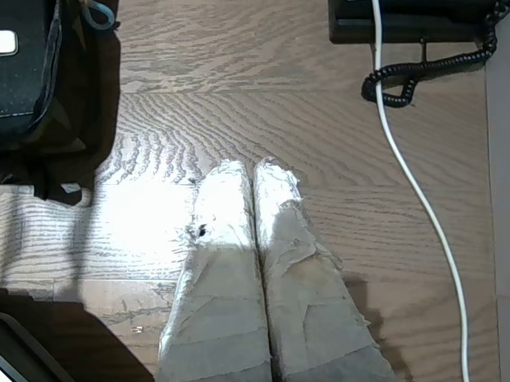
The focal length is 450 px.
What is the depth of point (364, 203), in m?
0.624
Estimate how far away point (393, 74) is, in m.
0.607
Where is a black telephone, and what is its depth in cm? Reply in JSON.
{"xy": [444, 7], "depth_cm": 58.1}
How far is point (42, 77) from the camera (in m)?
0.493
